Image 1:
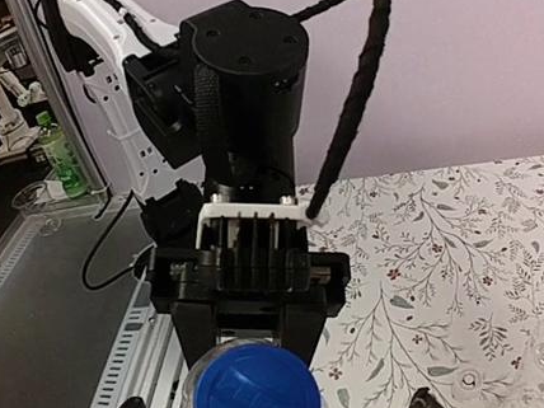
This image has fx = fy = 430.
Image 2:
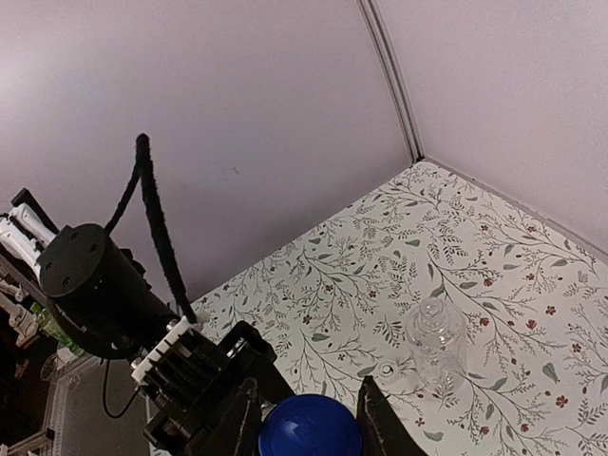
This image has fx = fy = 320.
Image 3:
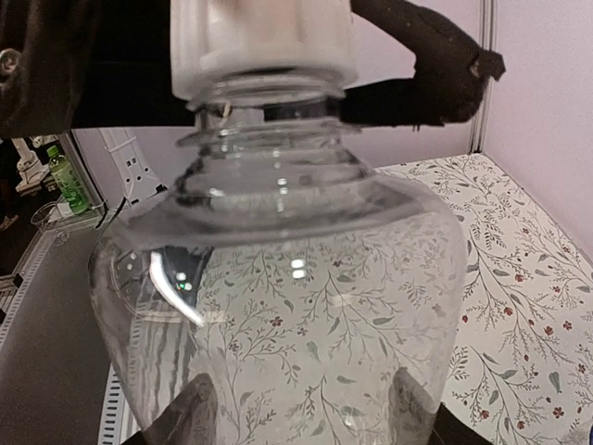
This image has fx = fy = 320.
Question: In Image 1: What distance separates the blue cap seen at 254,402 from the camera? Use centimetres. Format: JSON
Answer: {"value_cm": 8.7}

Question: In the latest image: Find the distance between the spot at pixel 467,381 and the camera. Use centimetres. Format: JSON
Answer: {"value_cm": 32.6}

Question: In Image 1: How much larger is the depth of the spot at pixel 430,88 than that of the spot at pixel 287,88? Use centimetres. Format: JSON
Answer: {"value_cm": 48.6}

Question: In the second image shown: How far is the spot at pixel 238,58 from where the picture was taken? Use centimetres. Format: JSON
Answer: {"value_cm": 58.7}

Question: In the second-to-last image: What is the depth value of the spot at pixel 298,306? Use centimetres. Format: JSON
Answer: {"value_cm": 60.5}

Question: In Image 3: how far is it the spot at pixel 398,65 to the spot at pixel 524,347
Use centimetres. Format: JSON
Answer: {"value_cm": 60.0}

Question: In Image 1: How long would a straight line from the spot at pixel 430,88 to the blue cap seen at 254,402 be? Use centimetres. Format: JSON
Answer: {"value_cm": 70.0}

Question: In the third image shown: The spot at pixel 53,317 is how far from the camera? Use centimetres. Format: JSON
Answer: {"value_cm": 48.0}

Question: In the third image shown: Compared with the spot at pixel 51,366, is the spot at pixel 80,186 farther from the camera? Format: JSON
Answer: {"value": true}

